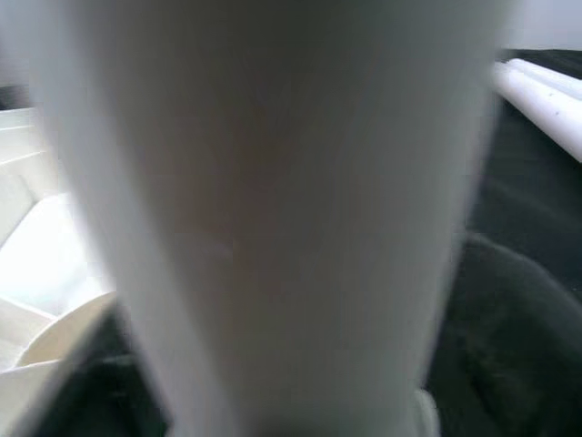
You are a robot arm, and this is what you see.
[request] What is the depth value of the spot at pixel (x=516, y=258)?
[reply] I'd say 6.2 cm.
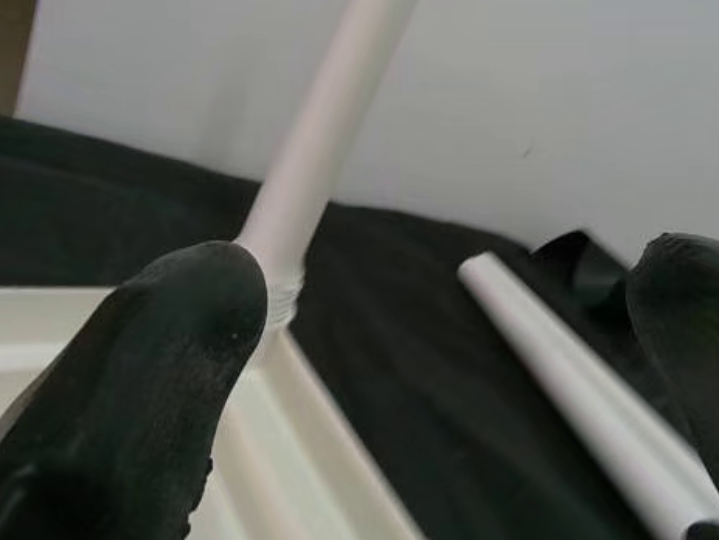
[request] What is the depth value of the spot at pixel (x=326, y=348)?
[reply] I'd say 39.1 cm.
